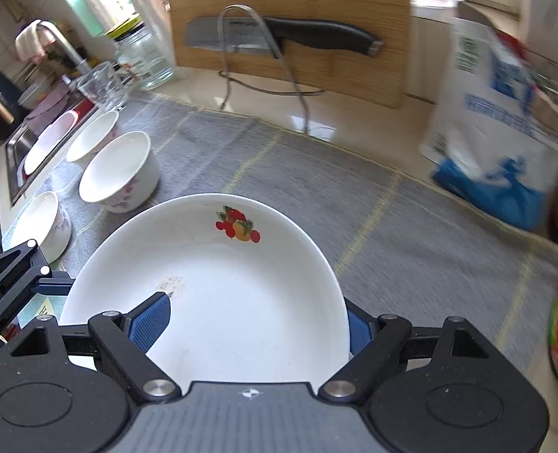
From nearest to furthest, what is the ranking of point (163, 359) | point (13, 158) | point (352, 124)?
point (163, 359), point (352, 124), point (13, 158)

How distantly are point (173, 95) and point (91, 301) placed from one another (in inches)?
16.87

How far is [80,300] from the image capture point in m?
0.150

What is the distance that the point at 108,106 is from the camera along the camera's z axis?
497 millimetres

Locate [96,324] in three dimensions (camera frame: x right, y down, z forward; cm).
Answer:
(-5.4, 2.9, 7.6)

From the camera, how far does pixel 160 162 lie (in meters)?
0.379

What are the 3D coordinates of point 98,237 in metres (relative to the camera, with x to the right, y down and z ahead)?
(-0.227, 0.014, 0.338)

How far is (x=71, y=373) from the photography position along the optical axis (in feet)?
0.167

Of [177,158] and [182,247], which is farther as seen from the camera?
[177,158]

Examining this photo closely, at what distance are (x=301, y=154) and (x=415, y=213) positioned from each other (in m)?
0.134

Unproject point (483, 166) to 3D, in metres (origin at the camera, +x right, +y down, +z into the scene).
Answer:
(0.165, -0.047, 0.202)

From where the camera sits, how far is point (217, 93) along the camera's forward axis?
43.2 cm

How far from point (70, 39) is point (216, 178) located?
3.424 ft

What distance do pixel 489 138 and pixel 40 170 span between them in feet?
2.544

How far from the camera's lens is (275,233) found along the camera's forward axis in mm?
146

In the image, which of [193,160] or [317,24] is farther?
[193,160]

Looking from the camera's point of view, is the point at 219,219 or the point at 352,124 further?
the point at 352,124

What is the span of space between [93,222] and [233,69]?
274 millimetres

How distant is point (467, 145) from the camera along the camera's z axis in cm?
21.2

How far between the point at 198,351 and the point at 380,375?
10.7cm

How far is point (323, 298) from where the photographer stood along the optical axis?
0.121 metres

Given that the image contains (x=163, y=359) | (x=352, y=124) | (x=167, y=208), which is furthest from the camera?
(x=352, y=124)

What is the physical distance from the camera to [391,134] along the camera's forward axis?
298 millimetres
